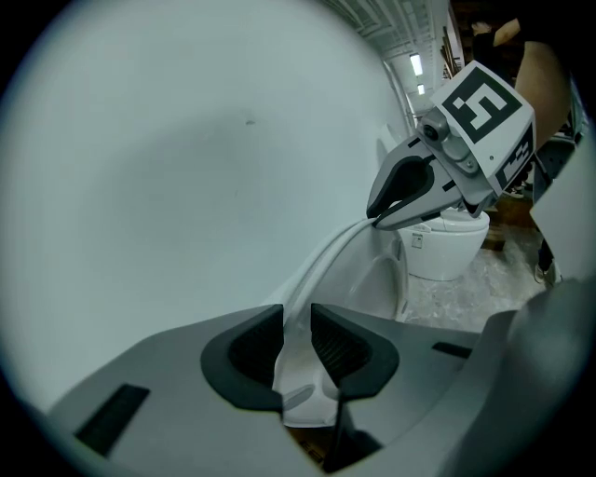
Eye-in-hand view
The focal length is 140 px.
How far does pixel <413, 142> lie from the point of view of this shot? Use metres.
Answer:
around 0.118 metres
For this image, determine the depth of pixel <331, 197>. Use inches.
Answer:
around 19.1 inches
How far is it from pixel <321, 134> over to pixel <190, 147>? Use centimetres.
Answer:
around 40.9 centimetres
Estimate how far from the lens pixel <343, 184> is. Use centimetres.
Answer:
around 52.0 centimetres
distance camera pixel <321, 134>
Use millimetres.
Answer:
around 426 millimetres
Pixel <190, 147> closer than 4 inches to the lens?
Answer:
no
